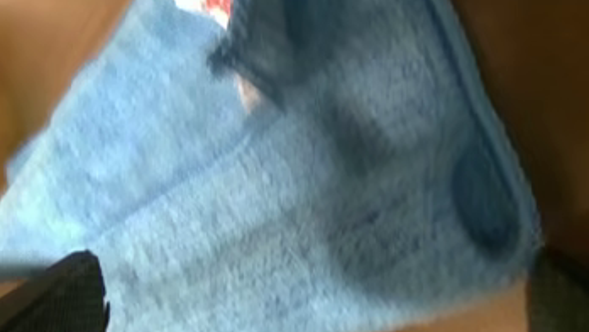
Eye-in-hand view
Input: How far forward, along the gripper's axis, is the blue cloth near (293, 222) from the tips of the jaws (cm)? Leave out the unit.
Output: 3.4
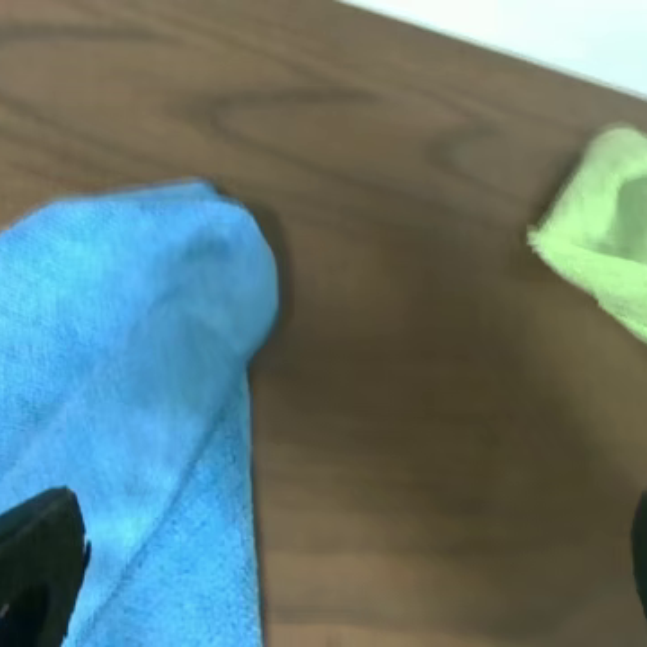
Input: How far forward, along the gripper's axis, is the blue cloth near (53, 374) from the tips of the jaws (cm)? Leave out the unit.
Output: 11.8
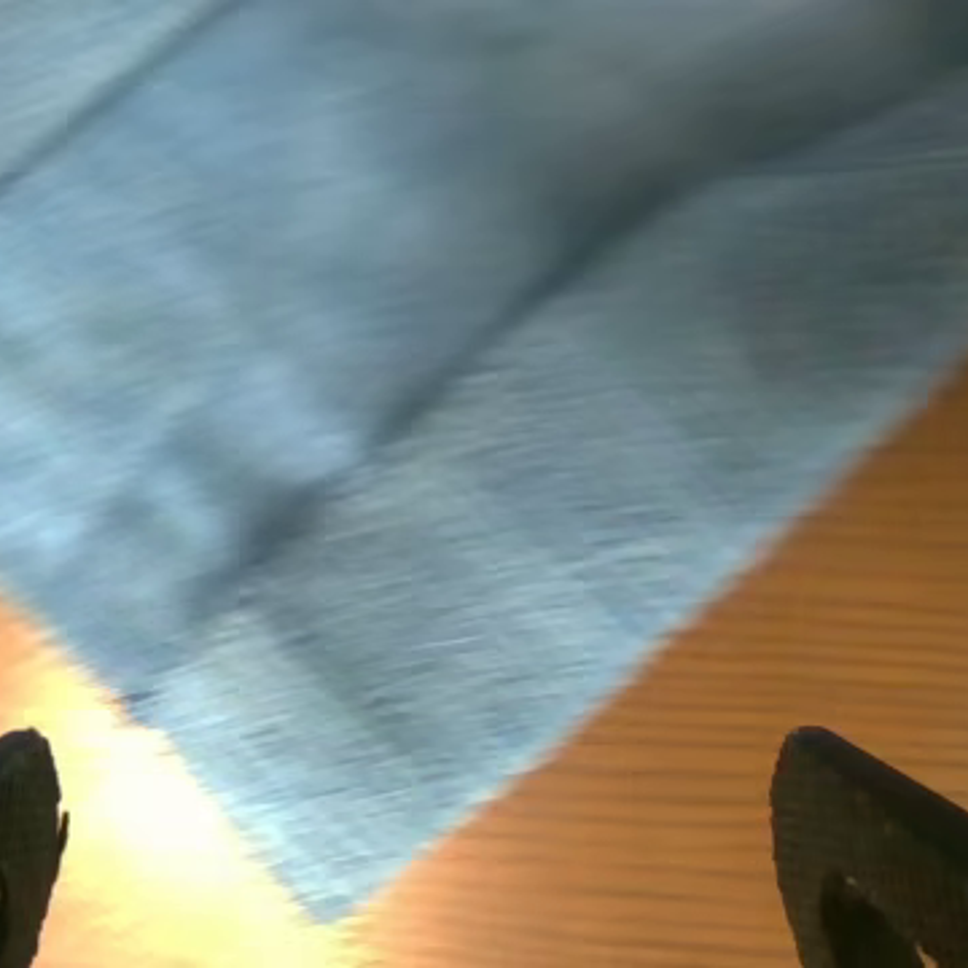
Input: How far forward, along the gripper's axis, is the blue cloth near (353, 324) from the tips of the jaws (cm)? Leave out the unit.
Output: 8.1
